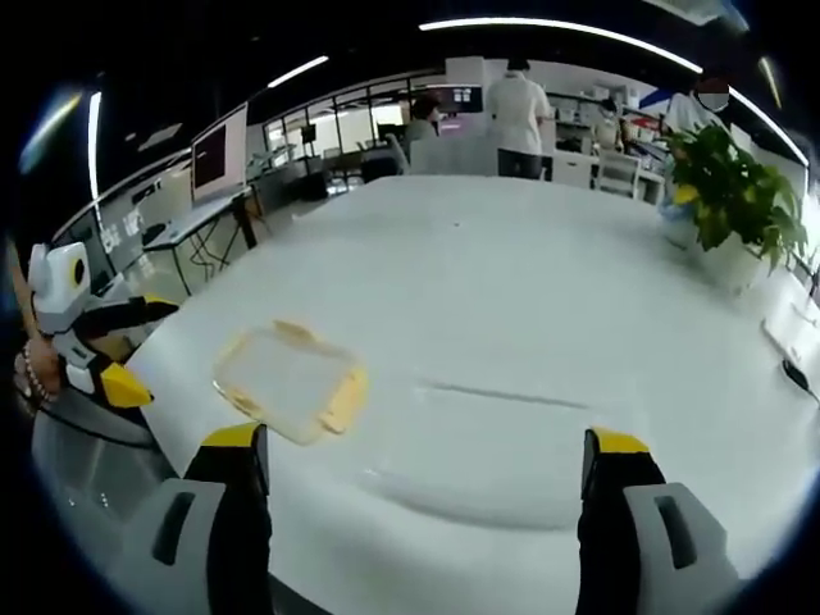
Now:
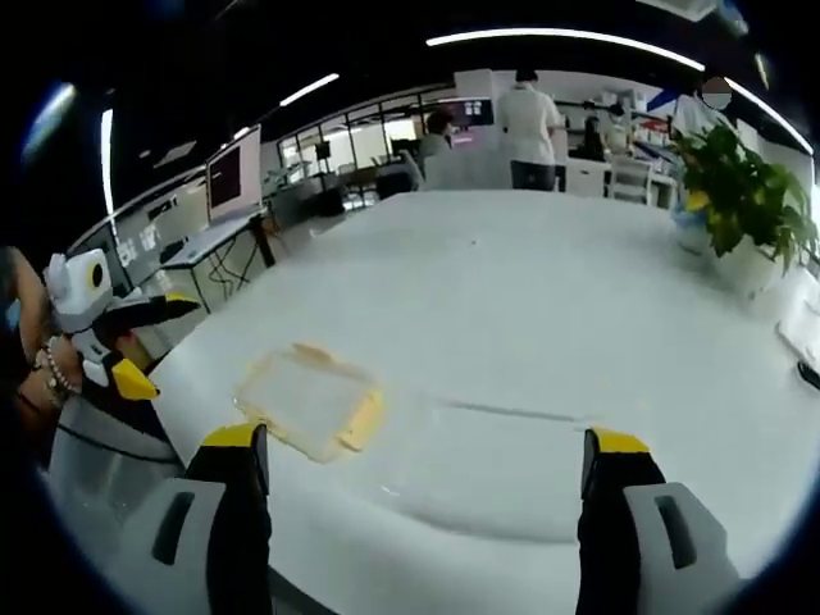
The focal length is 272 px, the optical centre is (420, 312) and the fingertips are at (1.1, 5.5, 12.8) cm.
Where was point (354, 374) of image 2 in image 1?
[335, 353]
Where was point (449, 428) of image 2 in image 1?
[434, 410]
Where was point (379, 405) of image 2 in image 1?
[363, 386]
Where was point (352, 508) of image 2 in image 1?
[336, 493]
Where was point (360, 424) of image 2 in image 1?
[342, 405]
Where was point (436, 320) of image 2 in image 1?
[419, 301]
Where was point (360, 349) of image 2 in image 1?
[342, 327]
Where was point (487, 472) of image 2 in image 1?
[476, 455]
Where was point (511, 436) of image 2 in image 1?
[499, 419]
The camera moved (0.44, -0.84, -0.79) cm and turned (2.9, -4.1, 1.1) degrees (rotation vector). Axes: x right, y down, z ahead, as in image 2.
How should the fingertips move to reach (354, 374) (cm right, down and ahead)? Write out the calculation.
Match in image 1: (335, 353)
Lens distortion: small
Without the rotation = (335, 353) rotated by (-2.9, 4.1, -1.1) degrees = (356, 368)
Disparity in y = 368 - 374 = -6 px, too small to triangulate
Estimated depth ≈ 28.3 cm
Right of the camera ≈ -7.2 cm
Down from the camera ≈ 6.7 cm
From the fingertips = (right, down, depth) - fingertips = (-7.2, 6.7, 28.3) - (1.1, 5.5, 12.8) = (-8.3, 1.2, 15.5) cm
Between the fingers? no
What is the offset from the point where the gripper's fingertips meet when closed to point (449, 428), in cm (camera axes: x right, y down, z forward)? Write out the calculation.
Match in image 1: (434, 410)
Lens distortion: small
Without the rotation = (434, 410) rotated by (-2.9, 4.1, -1.1) degrees = (456, 426)
Disparity in x = 456 - 449 = 7 px, too small to triangulate
Estimated depth ≈ 21.4 cm
Right of the camera ≈ 2.4 cm
Down from the camera ≈ 9.8 cm
From the fingertips = (right, down, depth) - fingertips = (2.4, 9.8, 21.4) - (1.1, 5.5, 12.8) = (1.3, 4.3, 8.6) cm
Between the fingers? no
